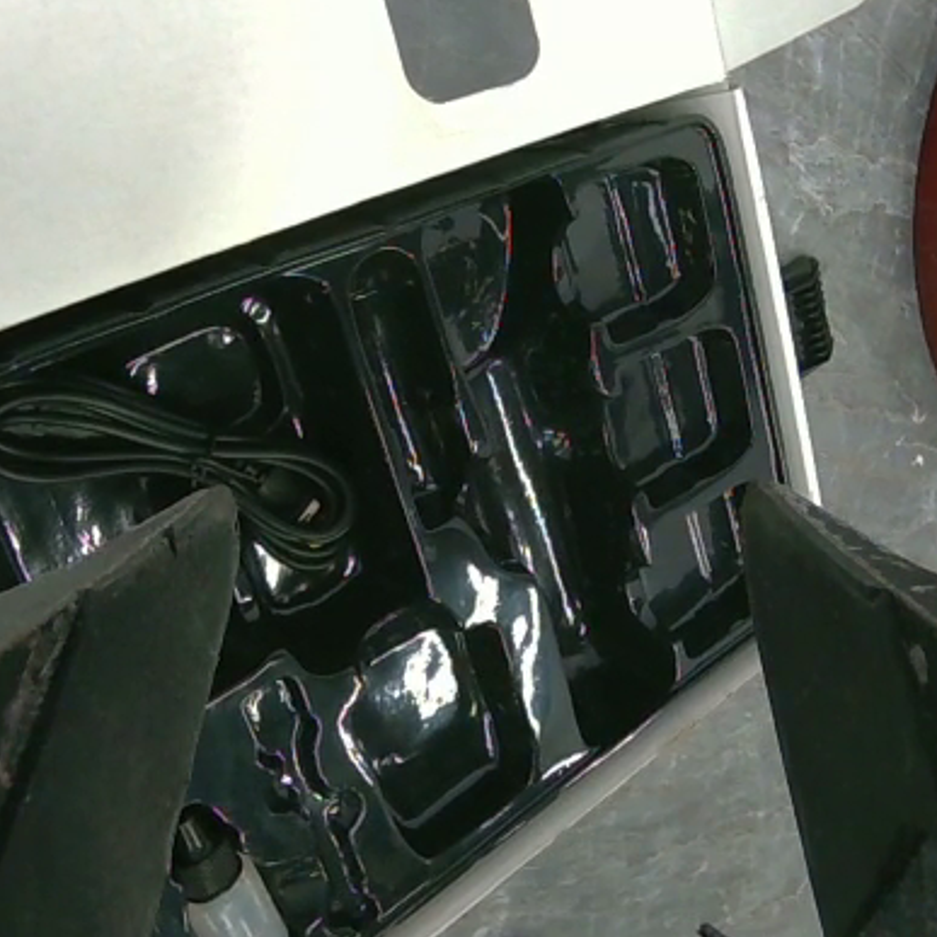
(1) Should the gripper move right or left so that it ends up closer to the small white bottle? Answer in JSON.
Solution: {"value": "left"}
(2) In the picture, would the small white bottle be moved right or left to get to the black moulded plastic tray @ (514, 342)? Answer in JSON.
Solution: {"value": "right"}
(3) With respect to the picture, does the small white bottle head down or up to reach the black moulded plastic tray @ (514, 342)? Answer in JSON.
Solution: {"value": "up"}
